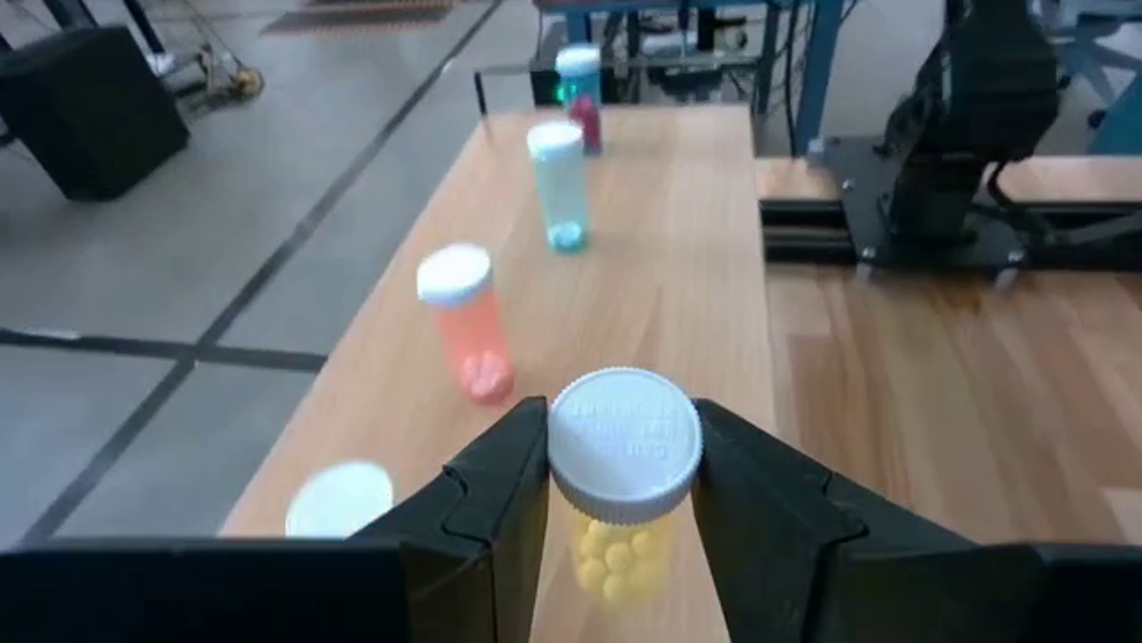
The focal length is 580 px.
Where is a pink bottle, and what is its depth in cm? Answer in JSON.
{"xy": [454, 274], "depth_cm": 20.4}
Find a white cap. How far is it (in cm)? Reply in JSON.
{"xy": [625, 425], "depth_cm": 9.4}
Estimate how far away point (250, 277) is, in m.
1.999
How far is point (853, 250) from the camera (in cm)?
47.9
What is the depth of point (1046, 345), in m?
0.405
